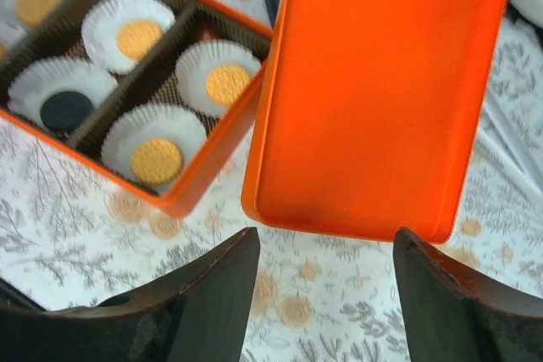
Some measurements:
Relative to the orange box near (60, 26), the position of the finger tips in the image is lower.
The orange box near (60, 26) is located 38.2 cm from the end effector's fingertips.
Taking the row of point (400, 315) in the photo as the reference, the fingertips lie above it.
